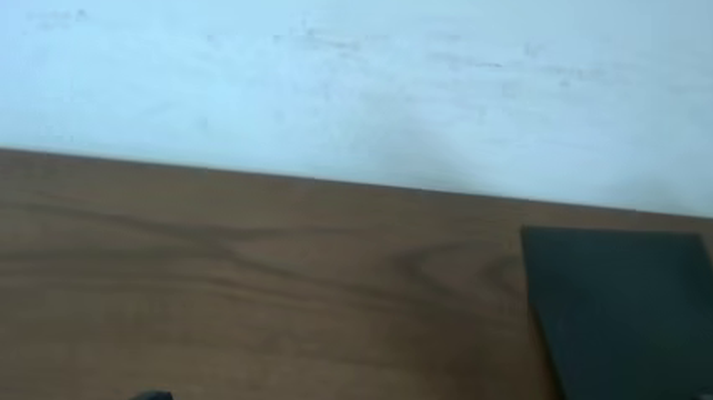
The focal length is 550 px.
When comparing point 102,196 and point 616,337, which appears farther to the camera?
point 102,196

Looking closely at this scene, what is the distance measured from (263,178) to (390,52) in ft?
0.66

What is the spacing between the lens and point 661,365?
1.332ft

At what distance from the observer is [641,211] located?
0.59m

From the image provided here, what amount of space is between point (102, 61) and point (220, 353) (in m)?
0.33

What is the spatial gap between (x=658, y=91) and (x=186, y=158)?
1.721ft

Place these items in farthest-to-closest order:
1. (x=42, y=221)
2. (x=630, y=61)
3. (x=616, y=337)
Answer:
(x=42, y=221) → (x=630, y=61) → (x=616, y=337)

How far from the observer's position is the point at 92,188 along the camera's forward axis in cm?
62.5

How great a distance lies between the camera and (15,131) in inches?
27.27

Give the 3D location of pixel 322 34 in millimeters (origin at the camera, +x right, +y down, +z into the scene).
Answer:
(-31, -158, 536)

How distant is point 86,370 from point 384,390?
254 mm

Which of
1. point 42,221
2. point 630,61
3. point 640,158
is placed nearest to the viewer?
point 630,61

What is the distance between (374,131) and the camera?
598 mm

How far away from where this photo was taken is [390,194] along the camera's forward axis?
60.2 cm

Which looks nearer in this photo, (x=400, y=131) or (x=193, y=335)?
(x=193, y=335)

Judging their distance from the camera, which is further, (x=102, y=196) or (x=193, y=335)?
(x=102, y=196)

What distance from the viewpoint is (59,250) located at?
22.48 inches

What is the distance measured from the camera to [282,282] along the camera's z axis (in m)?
0.53

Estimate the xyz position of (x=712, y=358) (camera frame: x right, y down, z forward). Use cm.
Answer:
(29.5, 13.2, 41.0)

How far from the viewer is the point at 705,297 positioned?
0.49 meters

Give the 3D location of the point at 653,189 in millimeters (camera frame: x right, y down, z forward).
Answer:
(335, -12, 577)

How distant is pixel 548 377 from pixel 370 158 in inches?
11.97

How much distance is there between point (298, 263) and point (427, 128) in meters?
0.20
